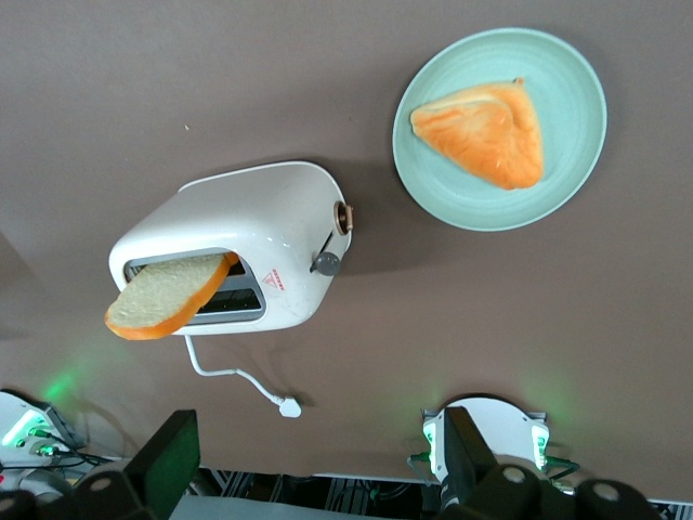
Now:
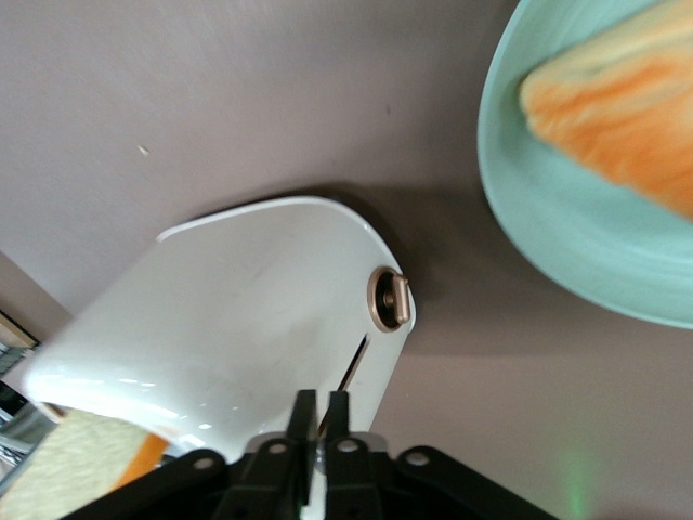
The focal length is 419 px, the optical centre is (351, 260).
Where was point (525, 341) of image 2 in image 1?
[409, 257]
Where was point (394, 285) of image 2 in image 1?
[346, 209]
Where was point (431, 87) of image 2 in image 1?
[372, 111]
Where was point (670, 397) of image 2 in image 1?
[478, 285]
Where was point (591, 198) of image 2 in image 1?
[438, 169]
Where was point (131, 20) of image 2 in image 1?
[214, 54]
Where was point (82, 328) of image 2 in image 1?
[160, 220]
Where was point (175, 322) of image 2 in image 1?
[242, 204]
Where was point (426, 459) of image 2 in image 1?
on the gripper
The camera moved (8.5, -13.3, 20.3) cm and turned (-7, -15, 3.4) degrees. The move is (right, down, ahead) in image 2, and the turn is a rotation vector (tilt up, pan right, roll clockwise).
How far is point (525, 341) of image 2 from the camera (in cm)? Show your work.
Match in image 1: (409, 257)
Lens distortion: small
Corrected for the turn = (409, 257) rotated by (7, 15, -3.4) degrees = (527, 196)
Shift in y = 196 - 341 = -145 px
Pixels from centre = 196 - 260 = -64 px
Depth = (focal length · move down - pixels from centre · move ahead) / shift = (419 · (-13.3) - (-64) · 20.3) / (-145) = (-5572.7 - (-1299.2)) / (-145) = -4273.5 / (-145) = 29.5 cm
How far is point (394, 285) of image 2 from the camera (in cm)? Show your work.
Match in image 1: (346, 209)
Lens distortion: small
Corrected for the turn = (346, 209) rotated by (7, 15, -3.4) degrees = (454, 150)
Shift in y = 150 - 285 = -135 px
Pixels from centre = 150 - 260 = -110 px
Depth = (focal length · move down - pixels from centre · move ahead) / shift = (419 · (-13.3) - (-110) · 20.3) / (-135) = (-5572.7 - (-2233)) / (-135) = -3339.7 / (-135) = 24.7 cm
